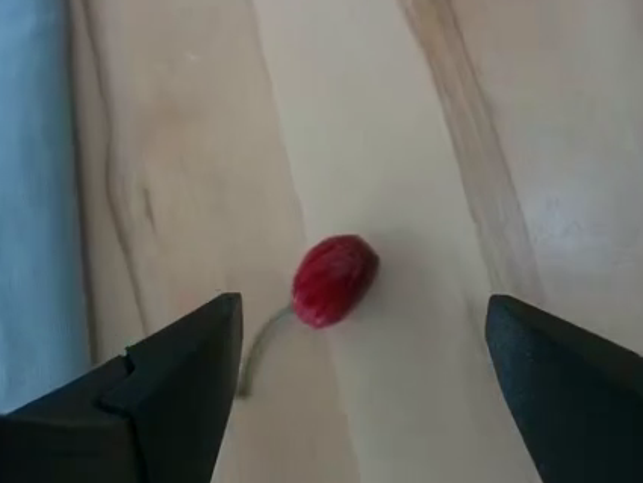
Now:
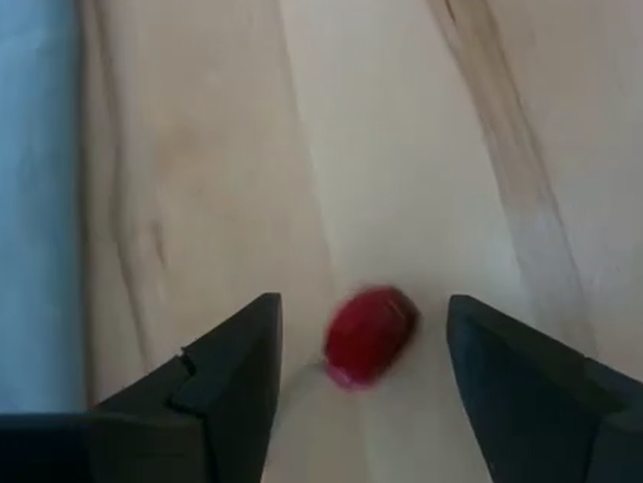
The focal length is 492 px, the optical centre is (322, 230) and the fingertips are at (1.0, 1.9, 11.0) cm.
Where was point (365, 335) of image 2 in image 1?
[331, 278]
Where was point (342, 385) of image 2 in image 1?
[312, 325]
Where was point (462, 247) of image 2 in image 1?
[419, 200]
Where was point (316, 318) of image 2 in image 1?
[290, 267]
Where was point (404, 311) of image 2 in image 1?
[365, 255]
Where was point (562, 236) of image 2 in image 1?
[510, 188]
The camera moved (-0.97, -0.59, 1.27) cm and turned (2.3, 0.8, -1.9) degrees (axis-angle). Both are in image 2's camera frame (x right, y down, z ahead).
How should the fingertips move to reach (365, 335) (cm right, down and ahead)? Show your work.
In image 1: (331, 278)
Lens distortion: small
Corrected for the turn = (331, 278) rotated by (-2.3, -0.8, 1.9) degrees = (322, 298)
Disparity in x = 322 - 365 = -43 px
Pixels from centre = 322 - 322 = 0 px
Depth = (focal length * move right - pixels from centre * move ahead) / disparity = (492 * (-0.97) - 0 * 1.27) / (-43) = (-477.24 - 0) / (-43) = -477.24 / (-43) = 11.1 cm
Right of the camera = (x - centre x) * depth / focal length = (365 - 322) * 11.1 / 492 = 1.0 cm
Down from the camera = (y - centre y) * depth / focal length = (335 - 230) * 11.1 / 492 = 2.4 cm
From the fingertips = (right, down, depth) - fingertips = (1.0, 2.4, 11.1) - (1.0, 1.9, 11.0) = (0.0, 0.5, 0.1) cm
Between the fingers? yes
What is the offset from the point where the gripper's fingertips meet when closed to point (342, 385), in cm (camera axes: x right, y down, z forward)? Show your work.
In image 1: (312, 325)
Lens distortion: small
Corrected for the turn = (312, 325) rotated by (-2.3, -0.8, 1.9) degrees = (302, 345)
Disparity in x = 302 - 342 = -40 px
Pixels from centre = 302 - 322 = -20 px
Depth = (focal length * move right - pixels from centre * move ahead) / disparity = (492 * (-0.97) - (-20) * 1.27) / (-40) = (-477.24 - (-25.4)) / (-40) = -451.84 / (-40) = 11.3 cm
Right of the camera = (x - centre x) * depth / focal length = (342 - 322) * 11.3 / 492 = 0.5 cm
Down from the camera = (y - centre y) * depth / focal length = (385 - 230) * 11.3 / 492 = 3.6 cm
From the fingertips = (right, down, depth) - fingertips = (0.5, 3.6, 11.3) - (1.0, 1.9, 11.0) = (-0.5, 1.7, 0.3) cm
Between the fingers? maybe
